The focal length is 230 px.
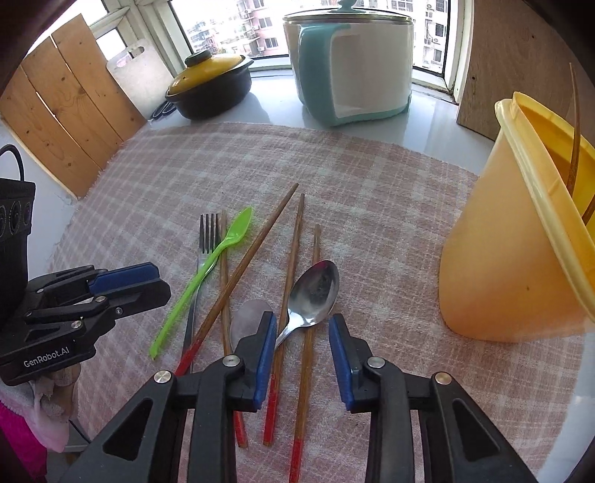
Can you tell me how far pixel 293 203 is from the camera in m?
0.214

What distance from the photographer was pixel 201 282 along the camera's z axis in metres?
0.197

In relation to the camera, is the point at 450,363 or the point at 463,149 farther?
the point at 463,149

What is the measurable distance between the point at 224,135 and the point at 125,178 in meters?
0.215

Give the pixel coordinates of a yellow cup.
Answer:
(513, 260)

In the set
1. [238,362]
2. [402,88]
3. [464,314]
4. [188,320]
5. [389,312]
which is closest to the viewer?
[238,362]

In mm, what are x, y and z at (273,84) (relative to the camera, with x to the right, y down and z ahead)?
(-50, -338, 351)

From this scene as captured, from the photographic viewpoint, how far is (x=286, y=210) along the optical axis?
0.212 m

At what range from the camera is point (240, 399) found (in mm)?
64

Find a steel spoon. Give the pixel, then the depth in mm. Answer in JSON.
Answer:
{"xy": [316, 294], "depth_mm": 159}

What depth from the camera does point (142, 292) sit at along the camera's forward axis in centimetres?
11.8

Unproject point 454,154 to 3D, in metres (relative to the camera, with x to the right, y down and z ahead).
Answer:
(0.192, -0.129, 0.213)

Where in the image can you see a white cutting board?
(138,78)

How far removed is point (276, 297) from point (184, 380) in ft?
0.376

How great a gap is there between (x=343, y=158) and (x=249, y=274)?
156 mm

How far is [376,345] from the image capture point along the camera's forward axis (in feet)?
0.499

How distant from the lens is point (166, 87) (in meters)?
0.417

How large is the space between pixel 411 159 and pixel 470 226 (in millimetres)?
141

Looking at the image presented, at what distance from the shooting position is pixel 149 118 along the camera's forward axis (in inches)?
16.64

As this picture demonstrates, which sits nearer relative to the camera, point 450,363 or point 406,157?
point 450,363
